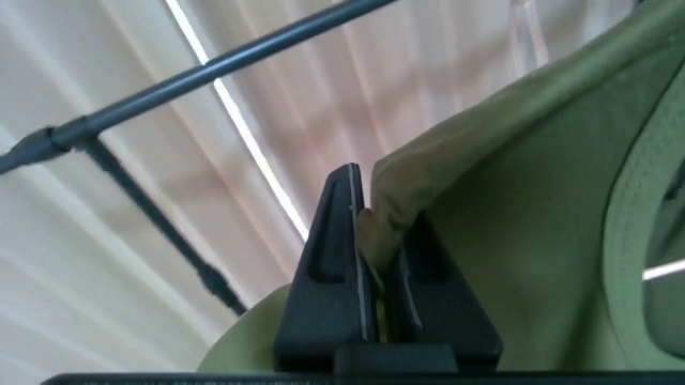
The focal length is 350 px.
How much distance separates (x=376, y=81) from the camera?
73.3 cm

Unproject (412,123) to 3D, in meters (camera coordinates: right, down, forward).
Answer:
(0.165, -0.151, 0.799)

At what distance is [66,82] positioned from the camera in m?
0.629

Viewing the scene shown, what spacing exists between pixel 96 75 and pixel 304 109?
383mm

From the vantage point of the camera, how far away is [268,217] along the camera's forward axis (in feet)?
2.838

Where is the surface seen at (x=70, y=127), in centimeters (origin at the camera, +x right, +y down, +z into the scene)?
(-29.4, -6.8, 38.1)

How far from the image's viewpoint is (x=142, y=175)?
74.0 centimetres

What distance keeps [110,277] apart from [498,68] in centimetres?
108.0

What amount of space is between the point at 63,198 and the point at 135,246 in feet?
0.600

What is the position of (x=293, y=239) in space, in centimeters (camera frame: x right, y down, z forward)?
(-11.8, 12.6, 90.4)

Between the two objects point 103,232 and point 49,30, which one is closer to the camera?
point 49,30

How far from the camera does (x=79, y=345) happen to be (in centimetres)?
101.5

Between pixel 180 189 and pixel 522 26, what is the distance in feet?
2.653

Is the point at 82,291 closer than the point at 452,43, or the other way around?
the point at 452,43

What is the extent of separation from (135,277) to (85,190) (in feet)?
0.999

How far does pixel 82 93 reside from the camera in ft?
2.103

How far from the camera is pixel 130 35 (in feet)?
2.027

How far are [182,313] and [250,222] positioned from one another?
41.1 cm

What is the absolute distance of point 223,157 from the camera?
76.7 centimetres

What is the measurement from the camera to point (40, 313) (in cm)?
91.9
